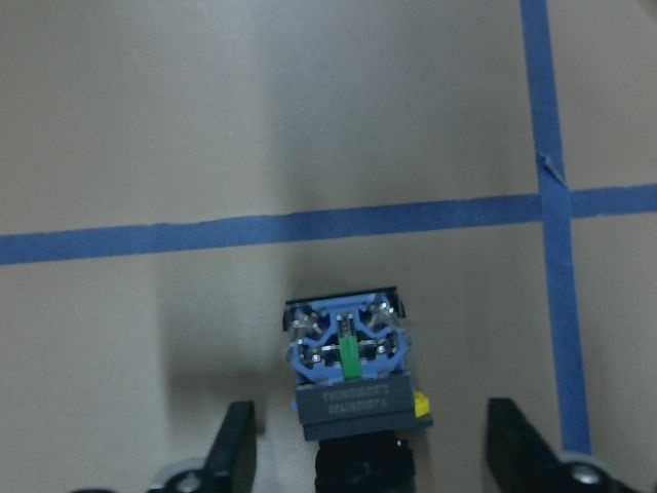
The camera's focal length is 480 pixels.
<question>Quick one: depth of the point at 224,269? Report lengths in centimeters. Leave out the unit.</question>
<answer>16.2</answer>
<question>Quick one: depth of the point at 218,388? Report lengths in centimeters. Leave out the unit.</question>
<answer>16.0</answer>
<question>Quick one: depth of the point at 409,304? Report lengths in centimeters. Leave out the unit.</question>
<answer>16.4</answer>
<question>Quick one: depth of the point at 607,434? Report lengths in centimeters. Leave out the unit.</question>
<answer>16.4</answer>
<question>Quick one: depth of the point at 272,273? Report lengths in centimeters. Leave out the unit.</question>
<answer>16.3</answer>
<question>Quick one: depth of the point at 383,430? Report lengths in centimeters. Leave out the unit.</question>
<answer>13.2</answer>
